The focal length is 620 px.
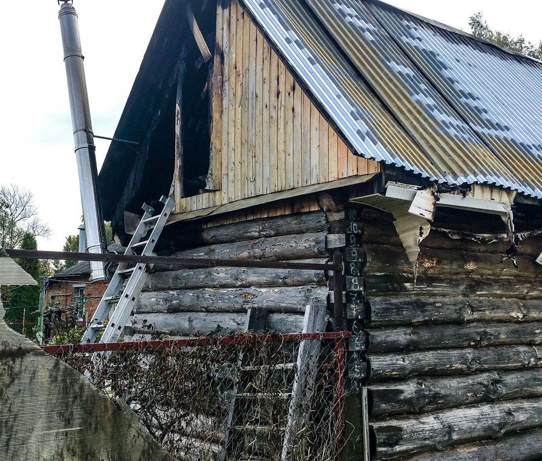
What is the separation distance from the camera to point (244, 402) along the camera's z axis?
4.85 m

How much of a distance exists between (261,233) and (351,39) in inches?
99.0

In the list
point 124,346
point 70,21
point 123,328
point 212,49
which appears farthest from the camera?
point 70,21

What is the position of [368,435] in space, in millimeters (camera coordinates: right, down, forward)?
(775, 1630, 4891)

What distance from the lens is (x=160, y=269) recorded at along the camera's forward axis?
845cm

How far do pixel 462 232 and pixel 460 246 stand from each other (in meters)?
0.34

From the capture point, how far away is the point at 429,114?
6.49 metres

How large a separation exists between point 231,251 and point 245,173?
0.91 meters

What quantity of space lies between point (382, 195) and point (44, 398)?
9.46 ft

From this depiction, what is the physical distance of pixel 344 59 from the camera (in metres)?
6.56

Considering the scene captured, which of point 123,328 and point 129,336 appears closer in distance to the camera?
point 123,328

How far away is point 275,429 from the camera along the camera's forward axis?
14.8 feet

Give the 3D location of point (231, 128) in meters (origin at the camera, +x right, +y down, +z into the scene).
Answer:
(-0.45, -1.18, 7.20)

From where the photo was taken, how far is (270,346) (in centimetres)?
448

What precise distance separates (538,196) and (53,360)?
15.6ft

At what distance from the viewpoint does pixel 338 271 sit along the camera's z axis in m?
5.07

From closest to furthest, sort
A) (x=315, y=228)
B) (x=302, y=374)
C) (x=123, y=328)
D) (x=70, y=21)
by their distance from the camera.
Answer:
(x=302, y=374), (x=315, y=228), (x=123, y=328), (x=70, y=21)

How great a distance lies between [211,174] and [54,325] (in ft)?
8.06

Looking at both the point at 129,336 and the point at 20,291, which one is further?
the point at 20,291

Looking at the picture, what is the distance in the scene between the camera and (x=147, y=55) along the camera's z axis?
8354 mm

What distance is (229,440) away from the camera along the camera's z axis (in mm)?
4751

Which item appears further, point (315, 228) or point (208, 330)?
point (208, 330)

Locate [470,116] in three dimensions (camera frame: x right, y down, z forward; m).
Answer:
(2.31, -1.32, 7.12)
